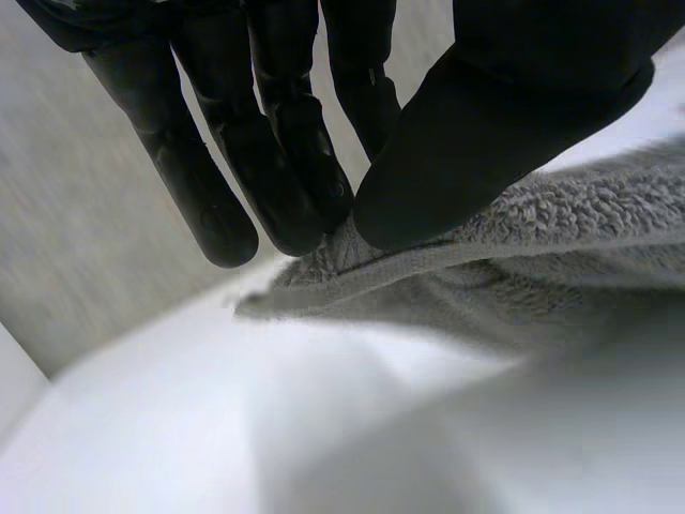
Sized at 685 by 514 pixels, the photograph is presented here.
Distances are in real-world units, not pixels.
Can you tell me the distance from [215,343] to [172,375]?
0.191 feet

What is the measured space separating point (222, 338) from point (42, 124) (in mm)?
352

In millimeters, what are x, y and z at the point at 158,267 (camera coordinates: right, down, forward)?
(-264, 9, 598)

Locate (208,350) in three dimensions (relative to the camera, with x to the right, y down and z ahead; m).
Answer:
(-0.157, 0.105, 0.488)

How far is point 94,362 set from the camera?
1.854 feet

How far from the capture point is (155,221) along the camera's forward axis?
1.914 ft

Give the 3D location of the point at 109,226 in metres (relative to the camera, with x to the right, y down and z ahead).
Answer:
(-0.318, -0.046, 0.568)

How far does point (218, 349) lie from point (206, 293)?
0.518 feet

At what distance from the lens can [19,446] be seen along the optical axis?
0.427 m

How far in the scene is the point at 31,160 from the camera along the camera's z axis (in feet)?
1.725

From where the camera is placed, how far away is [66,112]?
526mm

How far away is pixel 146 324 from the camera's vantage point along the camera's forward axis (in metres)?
0.606

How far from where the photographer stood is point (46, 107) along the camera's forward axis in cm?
51.8

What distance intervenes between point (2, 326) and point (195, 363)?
0.934 ft

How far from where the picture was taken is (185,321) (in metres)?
0.568

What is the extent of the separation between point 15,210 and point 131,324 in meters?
0.206

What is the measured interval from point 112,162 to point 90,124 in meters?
0.052

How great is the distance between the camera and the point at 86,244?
0.565 meters
